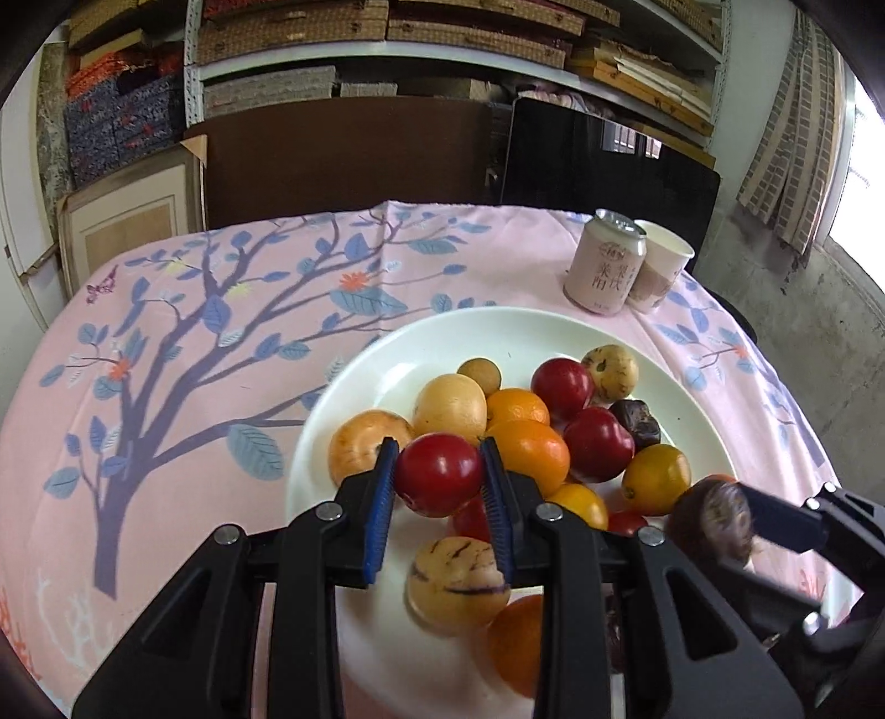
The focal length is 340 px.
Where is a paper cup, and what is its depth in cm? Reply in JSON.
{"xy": [668, 253], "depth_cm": 26.1}
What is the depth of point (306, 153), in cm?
75.3
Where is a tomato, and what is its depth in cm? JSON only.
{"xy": [437, 475], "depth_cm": 10.0}
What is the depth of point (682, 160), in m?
0.825
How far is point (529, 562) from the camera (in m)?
0.065
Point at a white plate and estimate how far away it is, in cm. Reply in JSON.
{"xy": [518, 343], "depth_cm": 23.1}
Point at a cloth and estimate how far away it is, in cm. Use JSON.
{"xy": [161, 405], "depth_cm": 17.7}
